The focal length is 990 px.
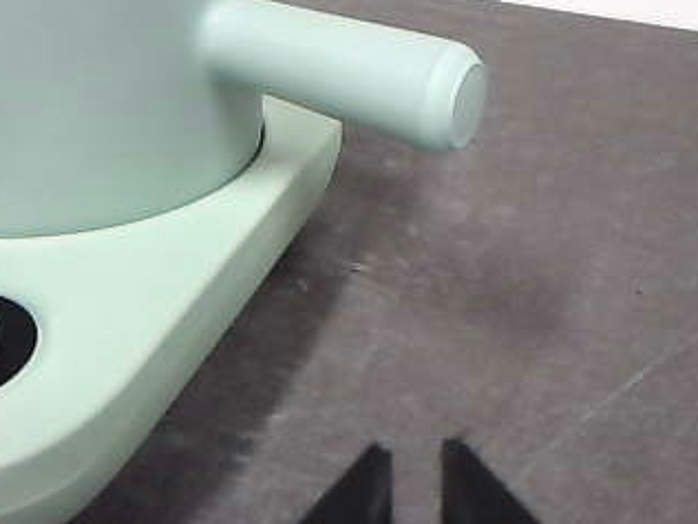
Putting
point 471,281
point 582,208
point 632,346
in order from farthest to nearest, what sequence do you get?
point 582,208, point 471,281, point 632,346

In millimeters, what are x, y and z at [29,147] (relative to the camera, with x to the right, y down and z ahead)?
(-90, -33, 290)

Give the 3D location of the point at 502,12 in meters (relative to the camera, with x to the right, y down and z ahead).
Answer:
(0.109, -0.178, 0.698)

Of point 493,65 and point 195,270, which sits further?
point 493,65

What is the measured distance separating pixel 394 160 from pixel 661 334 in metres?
0.169

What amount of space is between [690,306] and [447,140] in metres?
0.168

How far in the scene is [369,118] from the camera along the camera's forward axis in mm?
283

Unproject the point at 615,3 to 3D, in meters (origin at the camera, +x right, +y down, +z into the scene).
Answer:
(0.191, -0.185, 0.700)

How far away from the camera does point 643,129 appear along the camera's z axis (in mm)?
540

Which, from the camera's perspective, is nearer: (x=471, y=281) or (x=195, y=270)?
(x=195, y=270)

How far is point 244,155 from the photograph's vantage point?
347 mm

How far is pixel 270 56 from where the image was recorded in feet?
0.964

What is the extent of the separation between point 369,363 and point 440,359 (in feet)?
0.084

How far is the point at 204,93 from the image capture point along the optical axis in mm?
311

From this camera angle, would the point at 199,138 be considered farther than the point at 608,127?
No

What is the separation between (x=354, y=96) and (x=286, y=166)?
0.079 m

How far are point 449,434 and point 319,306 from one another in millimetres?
82

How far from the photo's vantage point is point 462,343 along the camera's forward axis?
1.198 feet

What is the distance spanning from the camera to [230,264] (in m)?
0.308

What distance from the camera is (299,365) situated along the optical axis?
13.80 inches

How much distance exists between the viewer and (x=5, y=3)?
266mm

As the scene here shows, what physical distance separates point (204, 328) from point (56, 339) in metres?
0.045

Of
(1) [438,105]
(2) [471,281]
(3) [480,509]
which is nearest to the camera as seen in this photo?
(3) [480,509]
